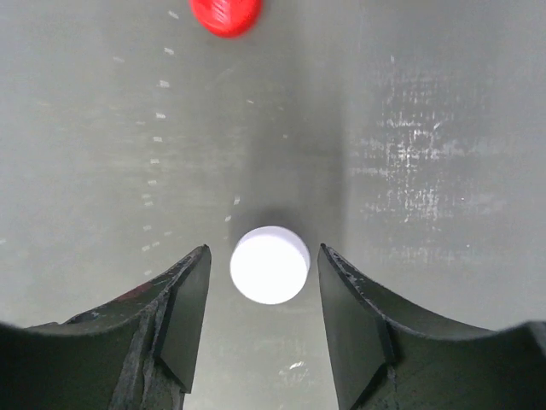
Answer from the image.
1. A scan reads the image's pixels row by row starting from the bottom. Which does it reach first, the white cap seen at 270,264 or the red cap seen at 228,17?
the white cap
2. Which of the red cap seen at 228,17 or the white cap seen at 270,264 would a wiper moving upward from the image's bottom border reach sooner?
the white cap
